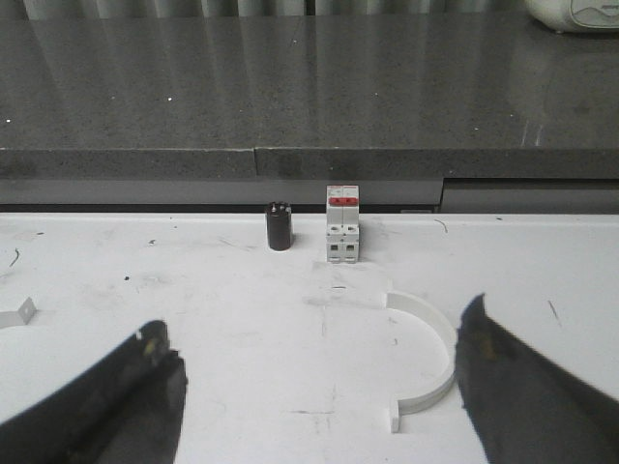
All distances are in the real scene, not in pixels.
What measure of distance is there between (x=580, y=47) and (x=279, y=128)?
566 millimetres

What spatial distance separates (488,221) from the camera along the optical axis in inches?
23.10

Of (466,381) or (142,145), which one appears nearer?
(466,381)

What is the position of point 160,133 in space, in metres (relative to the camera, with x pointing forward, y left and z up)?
(0.599, 0.184, 0.109)

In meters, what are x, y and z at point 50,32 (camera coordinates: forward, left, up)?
(1.023, 0.544, 0.401)

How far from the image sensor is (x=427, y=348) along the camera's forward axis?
43.7 centimetres

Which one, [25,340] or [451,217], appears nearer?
[25,340]

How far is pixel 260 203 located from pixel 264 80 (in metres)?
0.229

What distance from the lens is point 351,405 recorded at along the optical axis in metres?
0.393

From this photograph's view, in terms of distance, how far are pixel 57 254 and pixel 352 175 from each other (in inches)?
14.20

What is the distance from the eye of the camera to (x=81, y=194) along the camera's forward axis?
0.623 m

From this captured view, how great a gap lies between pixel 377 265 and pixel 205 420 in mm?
241

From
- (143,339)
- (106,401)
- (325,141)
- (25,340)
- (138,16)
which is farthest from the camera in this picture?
(138,16)

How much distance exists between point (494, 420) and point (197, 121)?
1.920 ft

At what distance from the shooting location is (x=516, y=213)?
60.2 centimetres

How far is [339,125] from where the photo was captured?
0.600 m

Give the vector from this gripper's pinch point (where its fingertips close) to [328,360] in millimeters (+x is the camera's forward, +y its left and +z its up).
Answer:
(314, -17, -94)

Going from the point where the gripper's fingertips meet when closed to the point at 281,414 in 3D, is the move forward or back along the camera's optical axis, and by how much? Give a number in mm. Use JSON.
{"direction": "forward", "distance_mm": 273}

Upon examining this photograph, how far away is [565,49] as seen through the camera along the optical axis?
0.802 meters

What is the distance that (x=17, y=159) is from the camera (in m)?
0.588

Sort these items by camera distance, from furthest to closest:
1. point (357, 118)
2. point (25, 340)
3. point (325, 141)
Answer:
1. point (357, 118)
2. point (325, 141)
3. point (25, 340)

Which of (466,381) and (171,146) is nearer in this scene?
(466,381)

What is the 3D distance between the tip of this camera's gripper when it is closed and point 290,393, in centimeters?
31.0

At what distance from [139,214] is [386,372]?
0.384 m

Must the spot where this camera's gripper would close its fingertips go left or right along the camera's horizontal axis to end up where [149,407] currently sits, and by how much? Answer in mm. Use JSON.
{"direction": "left", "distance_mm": 34}

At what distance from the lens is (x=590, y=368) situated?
0.414 m

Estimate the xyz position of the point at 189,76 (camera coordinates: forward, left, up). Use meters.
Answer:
(0.764, 0.187, 0.230)
